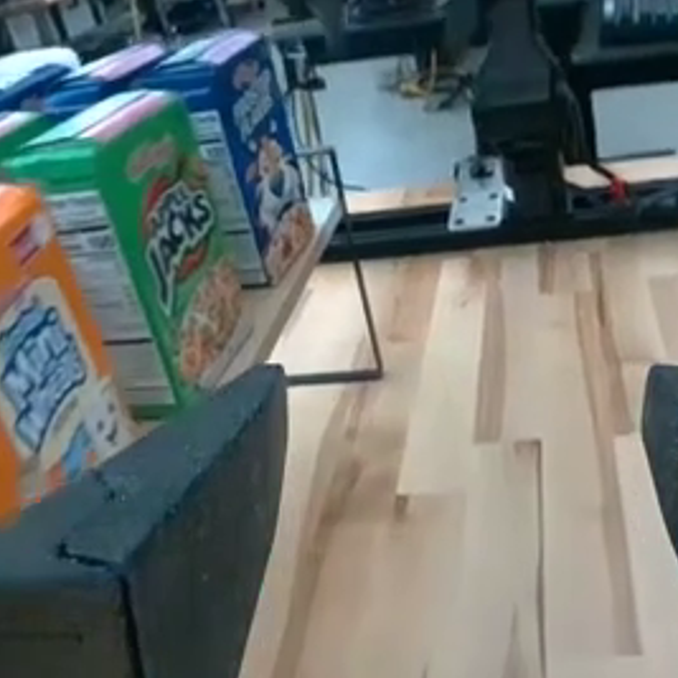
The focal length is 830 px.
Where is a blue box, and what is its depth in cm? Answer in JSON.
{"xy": [214, 72], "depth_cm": 39.6}
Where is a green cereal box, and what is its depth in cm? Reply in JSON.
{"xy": [113, 168], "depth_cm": 30.5}
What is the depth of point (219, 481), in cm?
7.8
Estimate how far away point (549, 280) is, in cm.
69.6
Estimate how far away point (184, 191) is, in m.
0.352
